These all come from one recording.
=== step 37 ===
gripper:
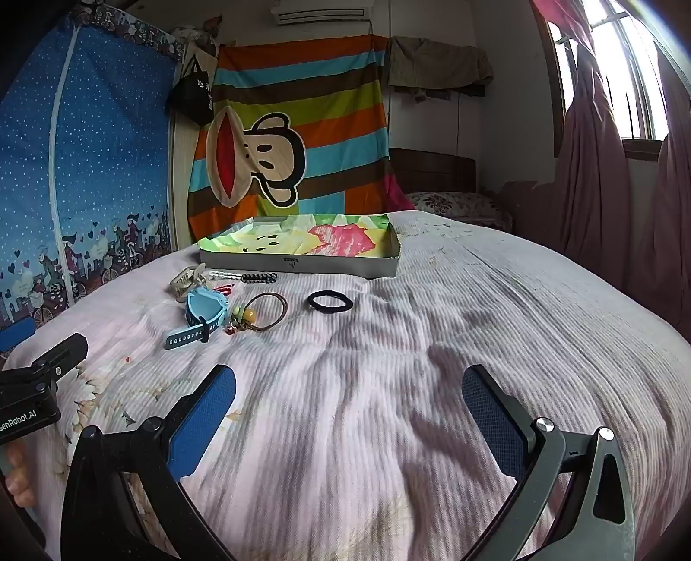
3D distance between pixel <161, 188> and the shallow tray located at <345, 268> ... 1210 mm
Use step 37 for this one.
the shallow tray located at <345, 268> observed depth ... 395 mm
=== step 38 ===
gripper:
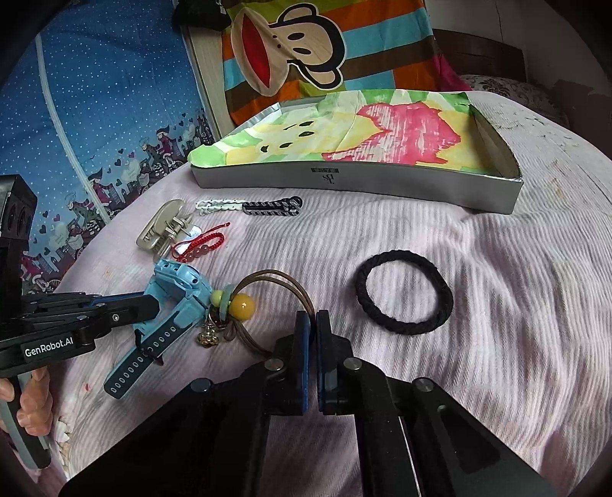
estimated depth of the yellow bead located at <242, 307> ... 141 mm
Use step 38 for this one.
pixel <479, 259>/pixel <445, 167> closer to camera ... pixel <479, 259>
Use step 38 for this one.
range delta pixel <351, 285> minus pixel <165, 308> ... -20 mm
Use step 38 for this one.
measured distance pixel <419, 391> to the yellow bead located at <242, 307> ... 111 mm
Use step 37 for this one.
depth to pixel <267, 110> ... 1437 mm
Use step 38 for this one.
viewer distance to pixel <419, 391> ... 60 mm
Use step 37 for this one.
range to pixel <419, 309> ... 291 mm
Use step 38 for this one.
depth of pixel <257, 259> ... 164 mm
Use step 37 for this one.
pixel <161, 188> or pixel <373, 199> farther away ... pixel <373, 199>
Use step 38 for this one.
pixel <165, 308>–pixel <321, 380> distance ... 134 mm
